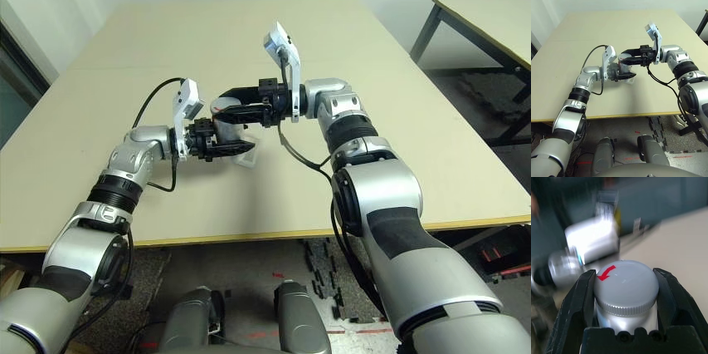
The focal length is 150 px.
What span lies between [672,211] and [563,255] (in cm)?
140.4

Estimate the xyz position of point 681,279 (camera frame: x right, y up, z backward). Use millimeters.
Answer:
(153, -35, -368)

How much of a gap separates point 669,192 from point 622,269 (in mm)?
1411

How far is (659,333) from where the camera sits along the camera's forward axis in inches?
2.42

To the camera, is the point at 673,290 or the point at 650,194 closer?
the point at 673,290

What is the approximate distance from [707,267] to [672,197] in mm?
1161

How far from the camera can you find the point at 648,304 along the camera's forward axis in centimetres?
9.9

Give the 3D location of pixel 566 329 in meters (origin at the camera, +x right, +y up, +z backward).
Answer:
(-0.025, -0.031, -0.067)

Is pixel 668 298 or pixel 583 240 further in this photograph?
pixel 583 240

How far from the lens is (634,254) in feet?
1.717

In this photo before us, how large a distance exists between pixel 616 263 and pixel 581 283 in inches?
1.50

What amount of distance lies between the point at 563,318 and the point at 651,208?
1381 mm

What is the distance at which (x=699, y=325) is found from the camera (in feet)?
0.234

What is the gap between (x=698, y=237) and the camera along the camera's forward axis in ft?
1.698

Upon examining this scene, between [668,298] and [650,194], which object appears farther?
[650,194]

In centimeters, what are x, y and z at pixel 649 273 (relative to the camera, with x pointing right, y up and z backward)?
(2.3, -0.6, -11.5)

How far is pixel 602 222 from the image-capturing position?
140mm

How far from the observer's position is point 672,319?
8.4 cm

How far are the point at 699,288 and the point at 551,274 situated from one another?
0.310 meters

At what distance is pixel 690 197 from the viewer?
139.7 cm

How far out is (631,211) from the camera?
126.0cm

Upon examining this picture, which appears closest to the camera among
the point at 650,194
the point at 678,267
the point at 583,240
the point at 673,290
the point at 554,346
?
the point at 554,346

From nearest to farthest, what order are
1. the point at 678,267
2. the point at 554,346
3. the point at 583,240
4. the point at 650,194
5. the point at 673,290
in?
the point at 554,346, the point at 673,290, the point at 583,240, the point at 678,267, the point at 650,194
